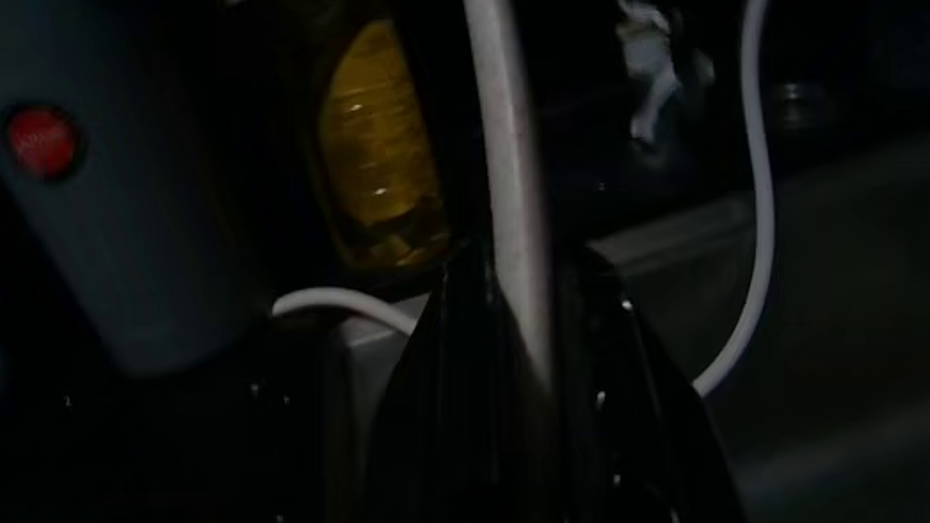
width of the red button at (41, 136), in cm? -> roughly 3.1 centimetres
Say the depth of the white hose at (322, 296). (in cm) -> Approximately 44.0 centimetres.
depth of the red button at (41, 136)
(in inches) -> It's 13.9 inches away.
